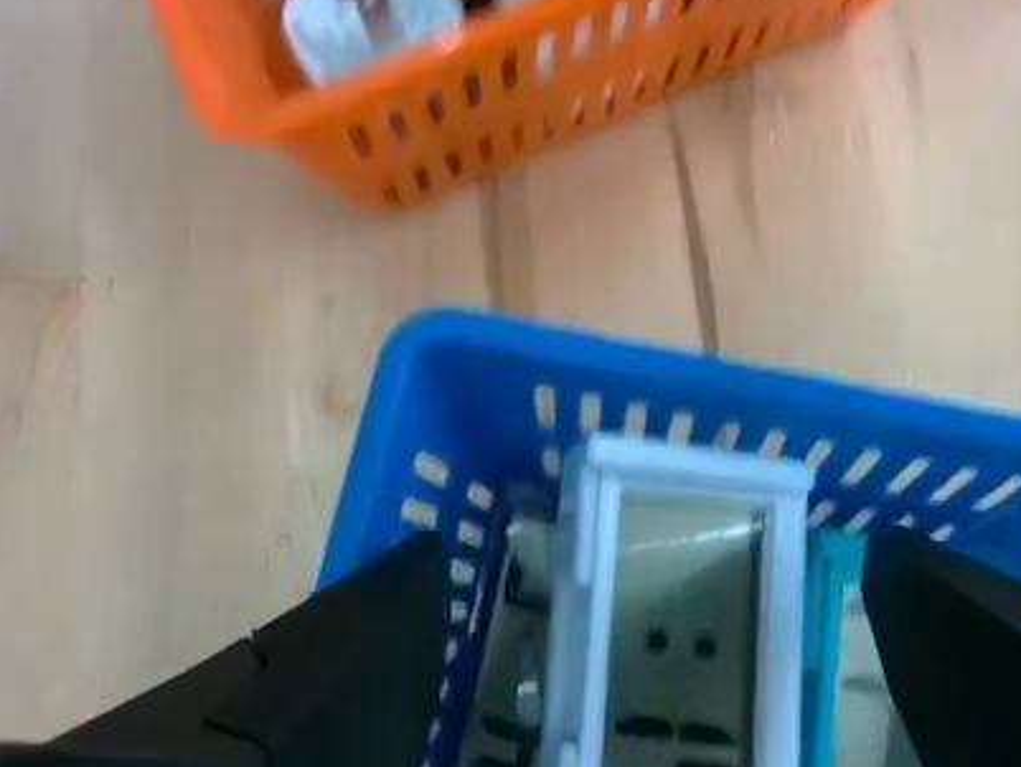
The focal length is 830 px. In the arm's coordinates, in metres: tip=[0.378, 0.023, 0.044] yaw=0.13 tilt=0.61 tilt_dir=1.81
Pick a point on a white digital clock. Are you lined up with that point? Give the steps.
White digital clock: at (666, 694)
Where the gripper would land if it went straight down: (678, 578)
Error right in the picture ≈ -0.002 m
Error up in the picture ≈ -0.016 m
Picture right, in the arm's axes = (cos(yaw), sin(yaw)) = (cos(0.13), sin(0.13)) = (0.992, 0.130)
Picture up, in the arm's axes = (-sin(yaw), cos(yaw)) = (-0.130, 0.992)
Move = error right × picture right + error up × picture up = -0.002 × (0.992, 0.130) + (-0.016) × (-0.130, 0.992) = (0.000, -0.016) m
Target = tip + move = (0.378, 0.023) + (0.000, -0.016) = (0.378, 0.007) m
Distance to move = √(0.000² + (-0.016)²) = 0.016 m
Lined up (within 0.02 m)? 0.016 < 0.02, so yes
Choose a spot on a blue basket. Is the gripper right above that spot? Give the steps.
Blue basket: at (450, 387)
Where the gripper would land if it went straight down: (678, 578)
Error right in the picture ≈ -0.035 m
Error up in the picture ≈ 0.029 m
Picture right, in the arm's axes = (cos(yaw), sin(yaw)) = (cos(0.13), sin(0.13)) = (0.992, 0.130)
Picture up, in the arm's axes = (-sin(yaw), cos(yaw)) = (-0.130, 0.992)
Move = error right × picture right + error up × picture up = -0.035 × (0.992, 0.130) + 0.029 × (-0.130, 0.992) = (-0.038, 0.024) m
Target = tip + move = (0.378, 0.023) + (-0.038, 0.024) = (0.340, 0.047) m
Distance to move = √((-0.038)² + 0.024²) = 0.045 m
Lined up (within 0.02 m)? 0.045 ≥ 0.02, so no
